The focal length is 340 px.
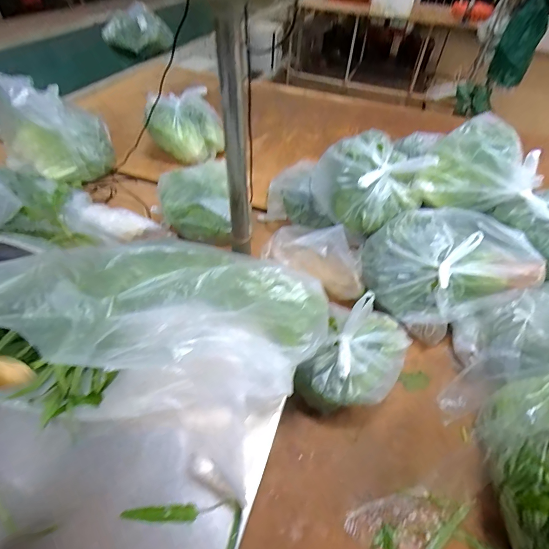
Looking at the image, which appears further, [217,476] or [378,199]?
[378,199]

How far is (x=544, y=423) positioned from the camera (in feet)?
1.488

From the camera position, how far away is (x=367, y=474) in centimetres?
52.1

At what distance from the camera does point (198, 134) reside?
3.326ft

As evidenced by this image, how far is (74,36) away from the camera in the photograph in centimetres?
208.4

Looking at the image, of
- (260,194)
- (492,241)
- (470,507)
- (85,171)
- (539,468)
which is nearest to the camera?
(539,468)

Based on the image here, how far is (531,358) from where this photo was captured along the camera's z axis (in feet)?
1.797

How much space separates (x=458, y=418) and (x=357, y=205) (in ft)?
1.462

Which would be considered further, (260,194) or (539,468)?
(260,194)

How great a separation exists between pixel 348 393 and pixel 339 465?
11.3 cm

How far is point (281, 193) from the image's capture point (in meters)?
0.845

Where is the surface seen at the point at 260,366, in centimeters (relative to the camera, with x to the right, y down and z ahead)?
(-1.7, 10.9, 40.0)

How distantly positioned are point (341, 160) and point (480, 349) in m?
0.461

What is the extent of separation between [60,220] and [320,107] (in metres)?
1.017

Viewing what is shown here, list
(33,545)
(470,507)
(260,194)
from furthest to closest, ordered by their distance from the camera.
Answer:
(260,194) > (470,507) > (33,545)

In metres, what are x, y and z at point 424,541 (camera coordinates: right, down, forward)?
(0.207, 0.370, 0.468)

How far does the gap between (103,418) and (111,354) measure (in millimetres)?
95

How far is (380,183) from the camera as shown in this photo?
711 millimetres

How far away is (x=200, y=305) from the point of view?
45.1cm

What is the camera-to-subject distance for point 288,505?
19.43 inches

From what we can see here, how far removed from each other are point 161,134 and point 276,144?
38.8 cm

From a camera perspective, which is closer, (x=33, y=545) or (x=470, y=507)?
(x=33, y=545)

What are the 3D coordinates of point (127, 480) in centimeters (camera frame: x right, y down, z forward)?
(-17.2, 24.1, 39.5)
